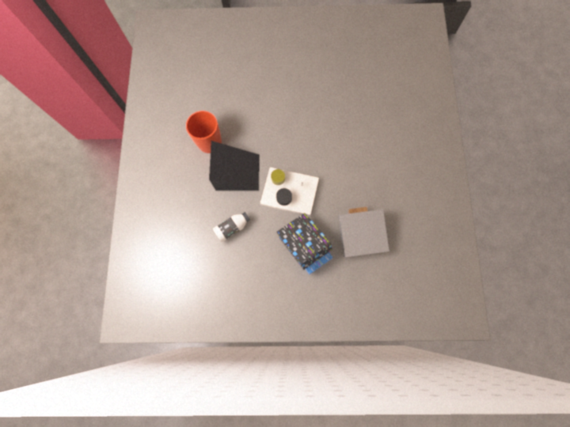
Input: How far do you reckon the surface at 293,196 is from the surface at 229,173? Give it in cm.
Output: 20.4 centimetres.
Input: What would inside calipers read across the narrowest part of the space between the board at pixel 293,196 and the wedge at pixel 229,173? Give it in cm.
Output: 1.7 centimetres.
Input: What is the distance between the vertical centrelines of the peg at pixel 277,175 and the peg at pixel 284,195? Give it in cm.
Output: 6.6 centimetres.
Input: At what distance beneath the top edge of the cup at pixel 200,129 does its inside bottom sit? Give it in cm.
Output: 11.4 centimetres.
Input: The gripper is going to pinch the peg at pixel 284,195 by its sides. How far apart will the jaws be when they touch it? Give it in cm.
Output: 4.9 centimetres.
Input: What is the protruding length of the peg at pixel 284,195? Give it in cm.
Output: 2.6 centimetres.
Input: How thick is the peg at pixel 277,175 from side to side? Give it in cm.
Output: 4.4 centimetres.
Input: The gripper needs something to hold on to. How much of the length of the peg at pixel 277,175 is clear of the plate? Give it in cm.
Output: 2.7 centimetres.
